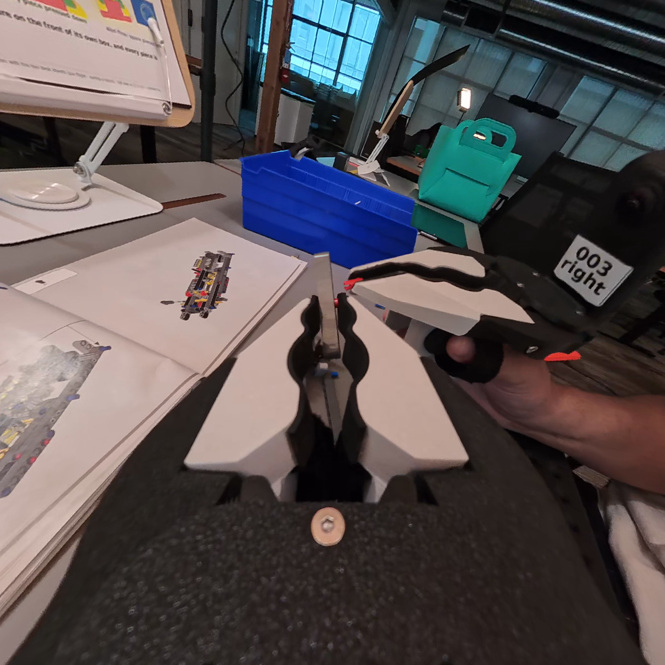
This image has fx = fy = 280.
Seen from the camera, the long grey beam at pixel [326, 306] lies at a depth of 5.4 in.
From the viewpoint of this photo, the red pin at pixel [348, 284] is 5.6 in away.
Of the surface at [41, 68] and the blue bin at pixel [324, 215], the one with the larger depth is the blue bin at pixel [324, 215].
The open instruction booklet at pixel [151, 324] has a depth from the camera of 10.1 in.
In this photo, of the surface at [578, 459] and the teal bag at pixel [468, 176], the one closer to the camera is the surface at [578, 459].
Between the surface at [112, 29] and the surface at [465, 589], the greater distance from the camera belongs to the surface at [112, 29].
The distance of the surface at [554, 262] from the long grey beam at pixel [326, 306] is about 46.3 in.
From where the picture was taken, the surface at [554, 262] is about 38.7 in away.
